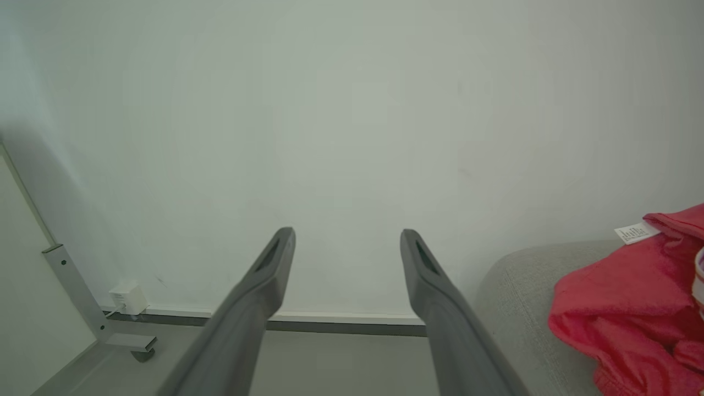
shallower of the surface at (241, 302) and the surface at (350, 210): The surface at (241, 302)
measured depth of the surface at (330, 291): 71.4 cm
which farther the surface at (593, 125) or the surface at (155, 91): The surface at (155, 91)
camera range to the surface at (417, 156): 53.2 cm
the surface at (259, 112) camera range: 55.7 cm
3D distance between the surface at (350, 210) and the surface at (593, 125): 47.6 cm
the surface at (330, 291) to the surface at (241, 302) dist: 66.1 cm
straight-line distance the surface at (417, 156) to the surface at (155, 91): 59.1 cm
